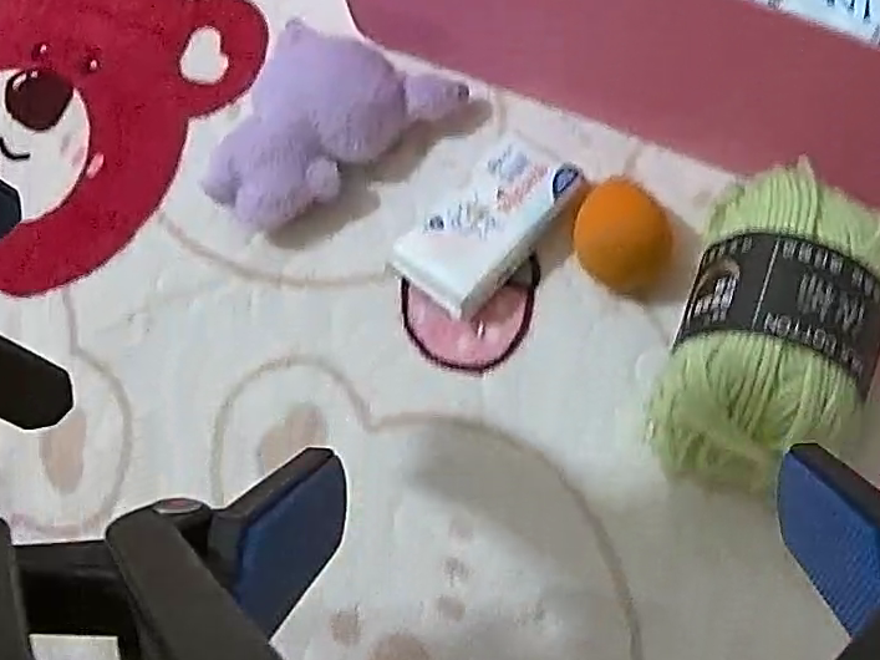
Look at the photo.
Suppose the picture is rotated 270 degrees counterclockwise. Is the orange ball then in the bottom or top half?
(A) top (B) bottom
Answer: (B) bottom
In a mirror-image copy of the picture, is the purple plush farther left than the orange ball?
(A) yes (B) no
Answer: (B) no
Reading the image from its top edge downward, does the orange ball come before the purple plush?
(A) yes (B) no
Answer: (B) no
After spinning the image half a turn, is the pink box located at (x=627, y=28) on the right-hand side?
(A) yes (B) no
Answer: (B) no
